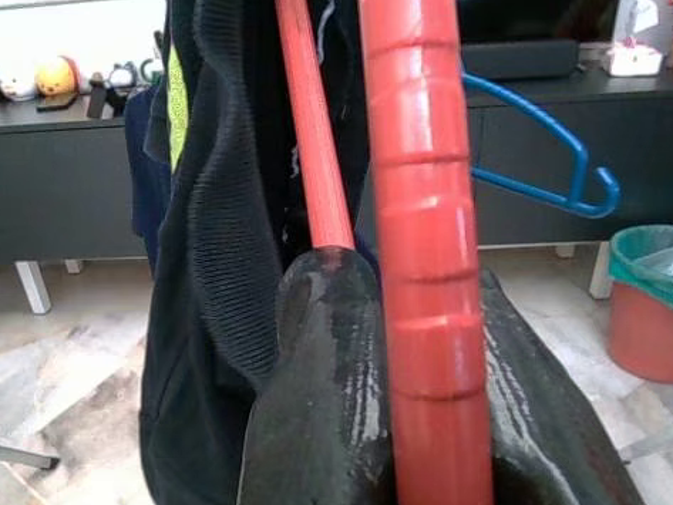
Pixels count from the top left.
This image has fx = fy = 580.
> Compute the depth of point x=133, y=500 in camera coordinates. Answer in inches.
38.4 inches
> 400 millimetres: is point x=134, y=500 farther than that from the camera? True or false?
true
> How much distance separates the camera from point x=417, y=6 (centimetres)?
6.0 centimetres
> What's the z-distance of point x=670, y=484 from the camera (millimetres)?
989 millimetres
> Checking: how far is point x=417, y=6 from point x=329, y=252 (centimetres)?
4.4 centimetres
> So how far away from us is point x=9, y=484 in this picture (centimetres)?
100.4 centimetres
